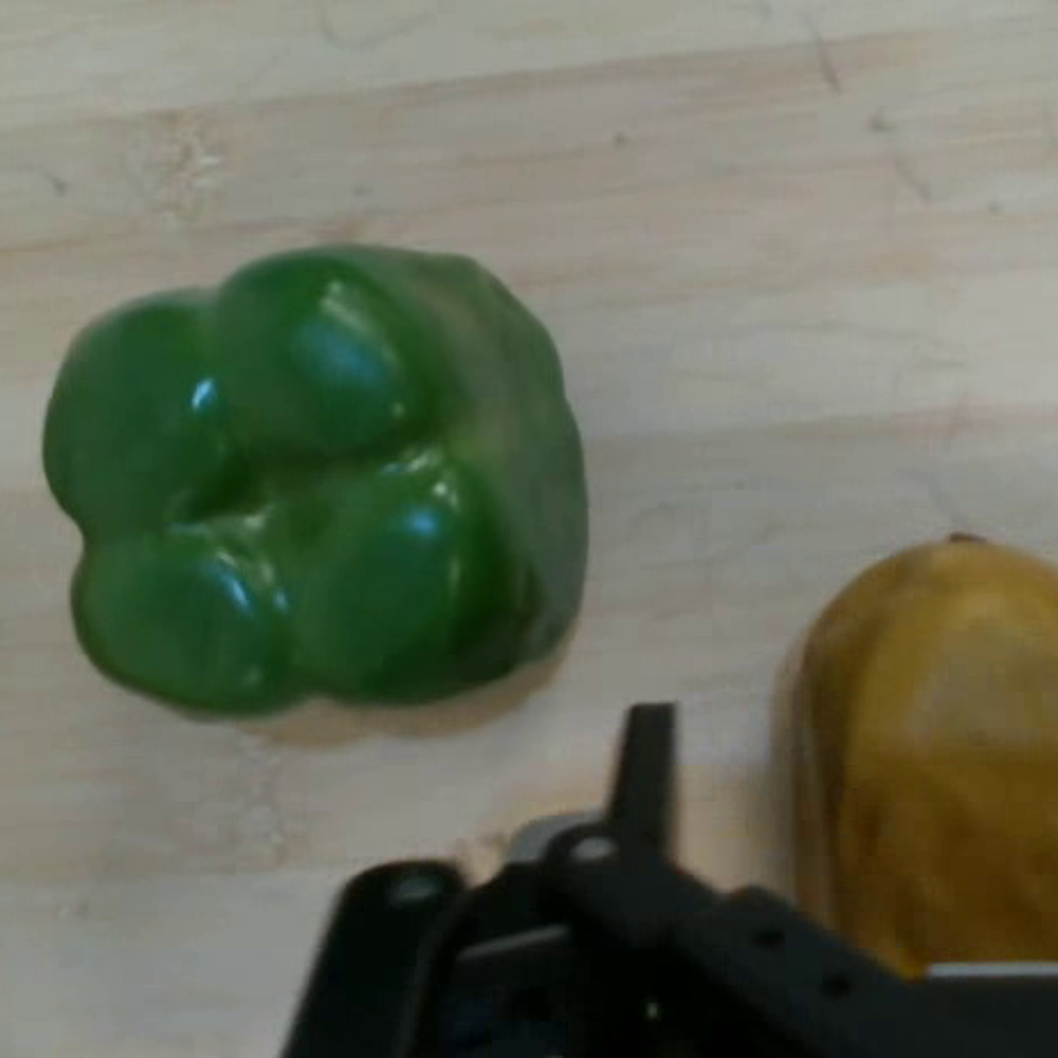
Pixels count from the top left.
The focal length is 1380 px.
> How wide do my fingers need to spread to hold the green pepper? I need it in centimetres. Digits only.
6.0
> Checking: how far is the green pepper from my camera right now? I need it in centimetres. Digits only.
18.3
